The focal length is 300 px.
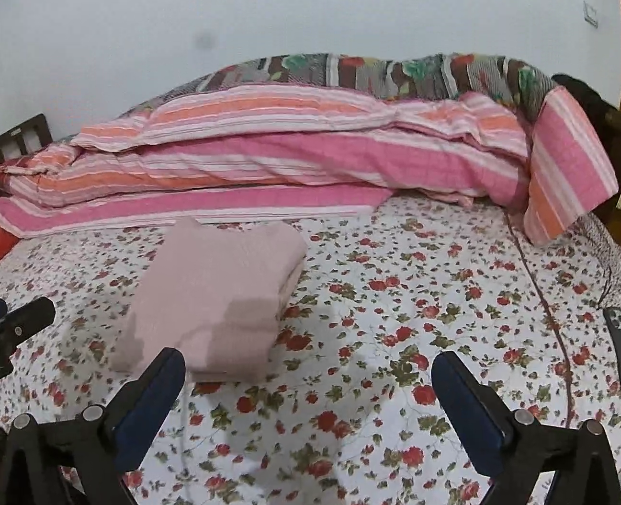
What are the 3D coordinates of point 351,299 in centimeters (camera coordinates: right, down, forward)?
(4.9, 5.6, 35.1)

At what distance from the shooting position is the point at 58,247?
0.504 metres

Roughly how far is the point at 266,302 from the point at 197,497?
0.704 ft

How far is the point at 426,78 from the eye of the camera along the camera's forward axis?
54.3 cm

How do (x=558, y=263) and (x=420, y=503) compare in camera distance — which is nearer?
(x=420, y=503)

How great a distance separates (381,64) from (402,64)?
0.172ft

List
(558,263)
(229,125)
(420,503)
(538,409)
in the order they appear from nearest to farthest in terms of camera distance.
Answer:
1. (420,503)
2. (538,409)
3. (558,263)
4. (229,125)

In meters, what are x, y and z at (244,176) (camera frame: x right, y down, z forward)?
(-0.130, -0.153, 0.568)

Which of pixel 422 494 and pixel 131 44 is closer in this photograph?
pixel 422 494

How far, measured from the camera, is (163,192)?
620 millimetres

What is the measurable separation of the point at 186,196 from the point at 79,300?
319 millimetres

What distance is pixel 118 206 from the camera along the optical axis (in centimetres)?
60.0

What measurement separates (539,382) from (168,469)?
1.282 ft

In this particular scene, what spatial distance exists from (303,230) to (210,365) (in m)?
0.295

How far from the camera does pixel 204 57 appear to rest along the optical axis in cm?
63.8

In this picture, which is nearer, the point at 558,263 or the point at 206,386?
the point at 206,386

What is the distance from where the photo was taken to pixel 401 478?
0.638 ft

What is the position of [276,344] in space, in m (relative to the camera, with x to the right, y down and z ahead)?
(-0.036, 0.097, 0.301)

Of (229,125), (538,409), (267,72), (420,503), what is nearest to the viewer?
(420,503)

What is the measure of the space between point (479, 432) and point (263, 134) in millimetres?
554

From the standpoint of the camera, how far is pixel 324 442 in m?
0.220

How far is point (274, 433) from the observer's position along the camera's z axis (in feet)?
0.745

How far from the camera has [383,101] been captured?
0.569 m
